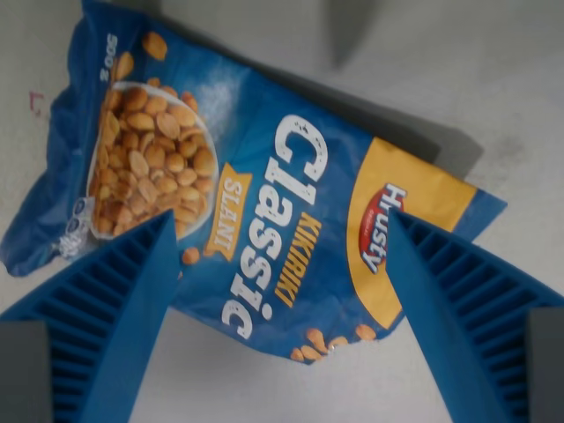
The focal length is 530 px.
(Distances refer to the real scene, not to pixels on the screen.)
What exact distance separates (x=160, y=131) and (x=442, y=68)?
0.474 feet

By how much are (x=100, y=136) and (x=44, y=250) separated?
62 mm

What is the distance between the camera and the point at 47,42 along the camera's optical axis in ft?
0.852

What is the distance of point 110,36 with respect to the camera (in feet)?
0.781

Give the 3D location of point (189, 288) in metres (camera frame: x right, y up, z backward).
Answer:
(-0.054, -0.041, -0.302)

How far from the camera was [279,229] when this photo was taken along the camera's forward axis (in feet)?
0.924

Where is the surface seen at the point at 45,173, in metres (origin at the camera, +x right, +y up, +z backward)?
(-0.116, 0.021, -0.259)

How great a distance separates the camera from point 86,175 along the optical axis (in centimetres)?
24.6

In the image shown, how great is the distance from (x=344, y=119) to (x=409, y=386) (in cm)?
17.9

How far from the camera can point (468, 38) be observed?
0.262 meters

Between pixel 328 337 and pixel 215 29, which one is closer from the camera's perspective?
pixel 215 29

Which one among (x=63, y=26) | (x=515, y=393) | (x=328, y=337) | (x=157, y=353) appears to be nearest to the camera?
(x=515, y=393)

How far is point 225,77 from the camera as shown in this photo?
0.846 feet

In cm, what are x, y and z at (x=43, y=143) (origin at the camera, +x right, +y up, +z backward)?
(-12.6, 3.9, -28.0)

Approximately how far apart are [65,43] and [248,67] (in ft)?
0.292

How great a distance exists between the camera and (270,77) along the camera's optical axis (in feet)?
0.881

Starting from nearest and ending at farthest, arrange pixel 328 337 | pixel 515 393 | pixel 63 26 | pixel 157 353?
1. pixel 515 393
2. pixel 63 26
3. pixel 328 337
4. pixel 157 353

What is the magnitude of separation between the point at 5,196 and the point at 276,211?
0.147 meters

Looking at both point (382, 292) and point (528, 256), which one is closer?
point (382, 292)

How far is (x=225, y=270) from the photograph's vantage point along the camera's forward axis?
29.6cm

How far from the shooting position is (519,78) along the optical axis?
270 mm

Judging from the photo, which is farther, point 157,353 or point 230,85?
point 157,353

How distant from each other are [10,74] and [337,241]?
18.4 cm
